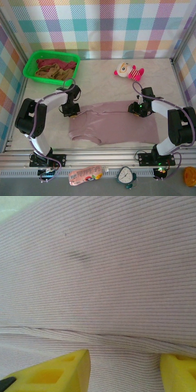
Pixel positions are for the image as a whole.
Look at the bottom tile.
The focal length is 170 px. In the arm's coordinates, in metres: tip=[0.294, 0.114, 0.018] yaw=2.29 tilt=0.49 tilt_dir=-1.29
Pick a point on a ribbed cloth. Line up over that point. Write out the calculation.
Ribbed cloth: at (137, 265)
Where the gripper would land: (130, 351)
Offset right in the image ≈ 0.005 m
Offset up in the image ≈ 0.049 m
Image right, in the arm's axes = (cos(yaw), sin(yaw)) = (cos(2.29), sin(2.29)) = (-0.659, 0.752)
Image up, in the arm's axes = (-sin(yaw), cos(yaw)) = (-0.752, -0.659)
Move = offset right × image right + offset up × image up = 0.005 × (-0.659, 0.752) + 0.049 × (-0.752, -0.659) = (-0.040, -0.029) m
Goal = tip + move = (0.294, 0.114) + (-0.040, -0.029) = (0.254, 0.085) m
Length of the move = √((-0.040)² + (-0.029)²) = 0.049 m
Already lined up (within 0.02 m)? 0.049 ≥ 0.02, so no
